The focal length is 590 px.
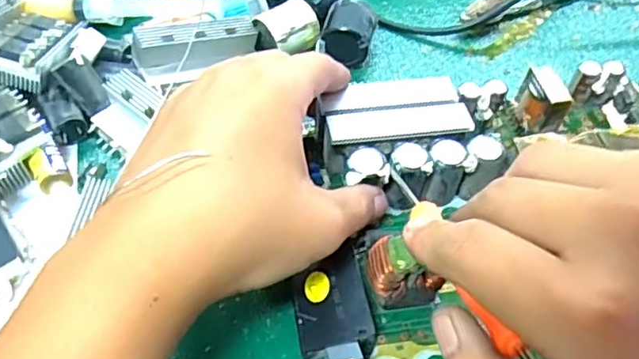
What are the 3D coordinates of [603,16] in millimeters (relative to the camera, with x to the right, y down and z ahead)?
(193, -111, 411)

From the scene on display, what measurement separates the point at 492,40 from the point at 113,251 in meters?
0.299

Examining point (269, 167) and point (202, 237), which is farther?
point (269, 167)

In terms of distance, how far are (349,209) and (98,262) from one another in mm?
95

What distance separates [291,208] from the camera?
20.4cm

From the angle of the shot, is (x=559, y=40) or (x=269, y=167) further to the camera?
(x=559, y=40)

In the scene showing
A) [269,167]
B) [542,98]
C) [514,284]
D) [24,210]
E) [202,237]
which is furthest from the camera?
[542,98]

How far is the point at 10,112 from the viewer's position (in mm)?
289

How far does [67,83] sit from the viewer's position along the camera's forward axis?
30.6 cm

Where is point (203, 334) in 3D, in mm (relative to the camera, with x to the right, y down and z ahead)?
(-49, 66, 247)

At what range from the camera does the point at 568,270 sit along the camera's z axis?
0.140 m

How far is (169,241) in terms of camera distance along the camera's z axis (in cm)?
17.6

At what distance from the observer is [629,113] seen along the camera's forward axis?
1.069 feet

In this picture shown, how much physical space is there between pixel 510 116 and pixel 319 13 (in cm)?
12.9

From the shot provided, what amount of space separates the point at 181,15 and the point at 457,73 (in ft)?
0.572

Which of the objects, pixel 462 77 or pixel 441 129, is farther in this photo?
pixel 462 77

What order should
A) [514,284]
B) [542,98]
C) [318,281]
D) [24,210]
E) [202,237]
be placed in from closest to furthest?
1. [514,284]
2. [202,237]
3. [318,281]
4. [24,210]
5. [542,98]

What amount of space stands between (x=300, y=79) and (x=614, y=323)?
0.140 m

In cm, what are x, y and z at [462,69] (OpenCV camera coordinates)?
(8.8, -6.8, 36.9)

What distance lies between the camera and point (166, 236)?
17.6 cm

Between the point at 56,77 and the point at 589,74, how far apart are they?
287mm

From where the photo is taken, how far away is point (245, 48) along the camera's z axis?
35.7 cm

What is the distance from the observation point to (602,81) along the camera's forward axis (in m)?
0.326
